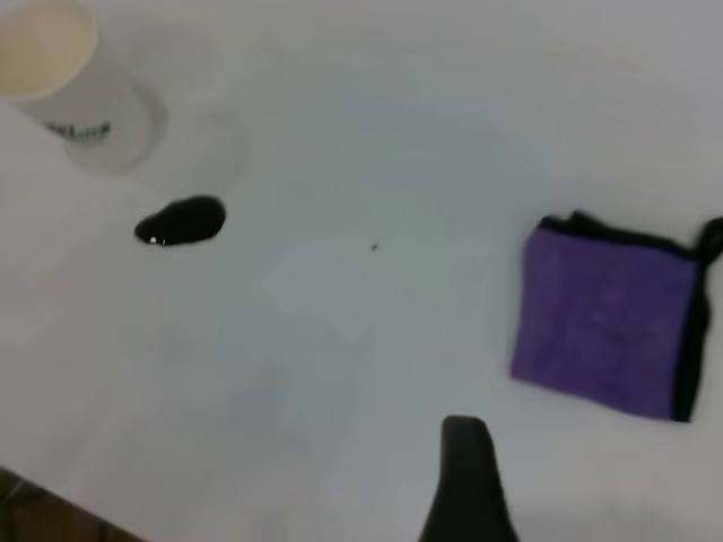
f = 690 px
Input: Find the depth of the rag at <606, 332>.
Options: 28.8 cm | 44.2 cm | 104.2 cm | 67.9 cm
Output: 44.2 cm
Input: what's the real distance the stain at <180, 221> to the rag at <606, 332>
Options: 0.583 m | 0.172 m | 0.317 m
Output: 0.317 m
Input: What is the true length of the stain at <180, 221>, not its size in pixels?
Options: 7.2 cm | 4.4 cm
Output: 7.2 cm
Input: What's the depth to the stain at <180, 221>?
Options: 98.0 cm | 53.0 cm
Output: 53.0 cm
